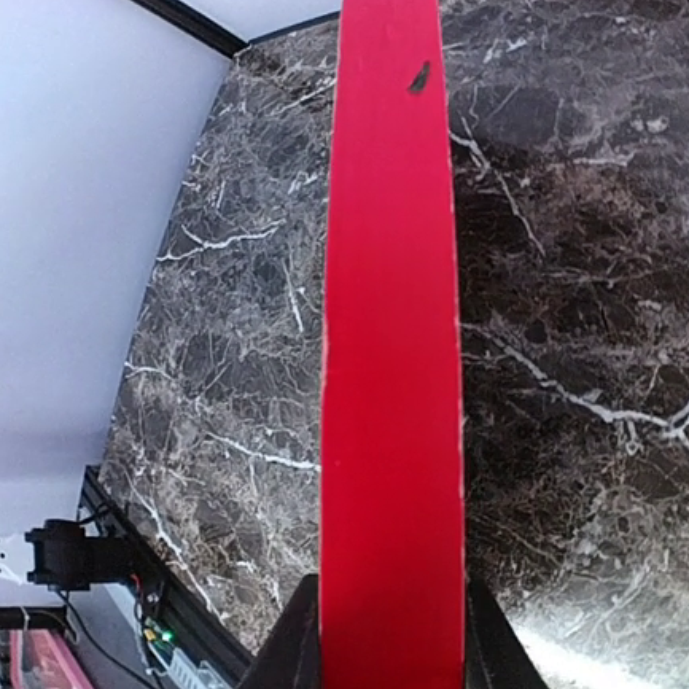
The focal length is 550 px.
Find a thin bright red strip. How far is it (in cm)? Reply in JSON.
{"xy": [392, 533], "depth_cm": 7.3}
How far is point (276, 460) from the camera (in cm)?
48.9
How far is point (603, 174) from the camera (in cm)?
35.6
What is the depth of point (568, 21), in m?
0.400
